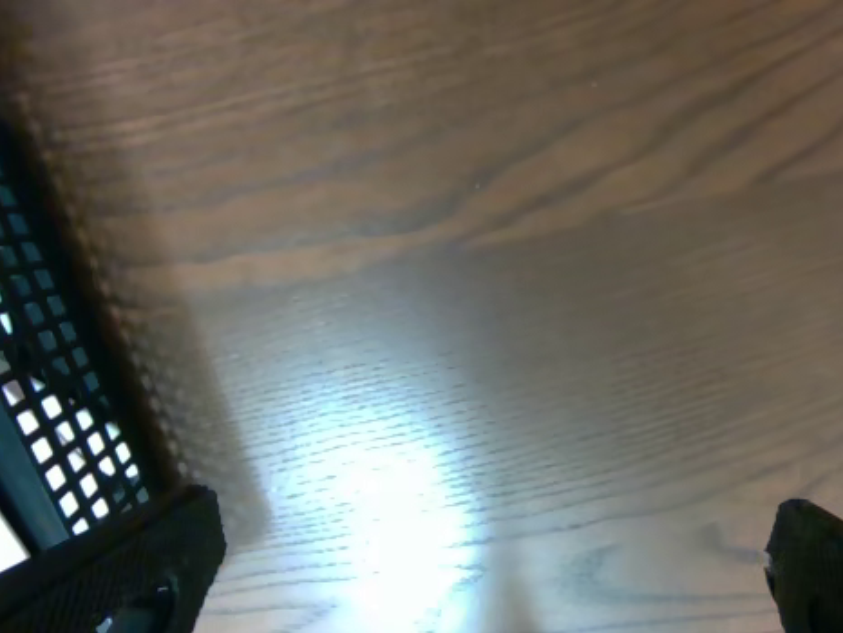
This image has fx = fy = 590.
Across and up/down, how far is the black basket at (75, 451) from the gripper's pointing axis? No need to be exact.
left 7 in, then down 3 in

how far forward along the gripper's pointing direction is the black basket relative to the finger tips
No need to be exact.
5 in

